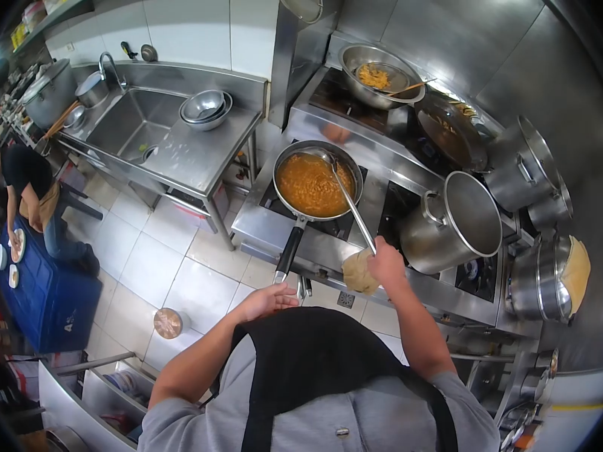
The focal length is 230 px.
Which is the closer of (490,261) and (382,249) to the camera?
(382,249)

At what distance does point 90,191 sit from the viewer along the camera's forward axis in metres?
1.422

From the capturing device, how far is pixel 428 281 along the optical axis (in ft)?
2.487

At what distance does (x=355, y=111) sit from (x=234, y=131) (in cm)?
48.8

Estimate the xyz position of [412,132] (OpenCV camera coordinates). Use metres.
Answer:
(0.481, -0.406, 0.866)

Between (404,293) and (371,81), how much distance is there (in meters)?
0.780

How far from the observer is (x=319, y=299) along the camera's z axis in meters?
1.438

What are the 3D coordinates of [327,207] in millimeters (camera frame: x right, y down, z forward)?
(81, -60, 729)

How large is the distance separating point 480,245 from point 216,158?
2.986ft

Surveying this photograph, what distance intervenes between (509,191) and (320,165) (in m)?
0.898

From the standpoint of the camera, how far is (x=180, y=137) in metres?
0.718

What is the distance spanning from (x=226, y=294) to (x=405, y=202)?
116.7 cm

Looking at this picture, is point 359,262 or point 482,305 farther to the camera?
point 482,305

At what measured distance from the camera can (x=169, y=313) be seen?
1.041 metres

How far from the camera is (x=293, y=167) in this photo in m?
0.750

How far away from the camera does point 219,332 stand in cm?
40.8

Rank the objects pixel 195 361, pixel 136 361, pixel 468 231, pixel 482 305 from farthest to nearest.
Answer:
pixel 136 361
pixel 482 305
pixel 468 231
pixel 195 361

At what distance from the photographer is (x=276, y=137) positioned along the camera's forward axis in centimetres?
93.0

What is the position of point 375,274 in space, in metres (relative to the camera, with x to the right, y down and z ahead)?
(0.178, 0.117, 0.531)

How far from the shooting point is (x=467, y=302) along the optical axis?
3.144ft

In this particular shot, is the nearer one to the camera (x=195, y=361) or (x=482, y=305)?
(x=195, y=361)

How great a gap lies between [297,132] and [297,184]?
11.83 inches

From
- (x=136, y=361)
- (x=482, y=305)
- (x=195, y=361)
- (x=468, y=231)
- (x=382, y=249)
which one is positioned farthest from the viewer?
(x=136, y=361)
